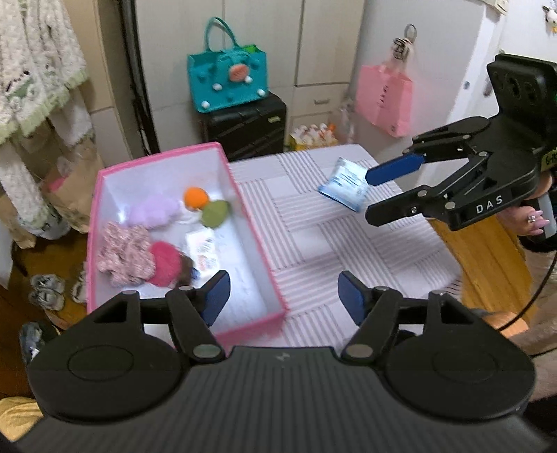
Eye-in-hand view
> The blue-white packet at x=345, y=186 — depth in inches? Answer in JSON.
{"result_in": 18.6}
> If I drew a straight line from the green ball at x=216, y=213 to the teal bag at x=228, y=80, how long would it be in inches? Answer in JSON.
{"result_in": 25.5}
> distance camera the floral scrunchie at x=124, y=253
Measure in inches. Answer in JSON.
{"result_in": 10.7}
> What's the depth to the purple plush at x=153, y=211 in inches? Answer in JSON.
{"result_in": 12.6}
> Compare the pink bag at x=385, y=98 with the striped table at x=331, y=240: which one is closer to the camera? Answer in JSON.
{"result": "striped table"}
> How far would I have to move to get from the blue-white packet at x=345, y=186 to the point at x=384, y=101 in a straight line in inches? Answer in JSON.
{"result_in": 29.5}
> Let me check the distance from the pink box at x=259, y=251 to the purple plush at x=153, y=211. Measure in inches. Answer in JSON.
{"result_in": 6.4}
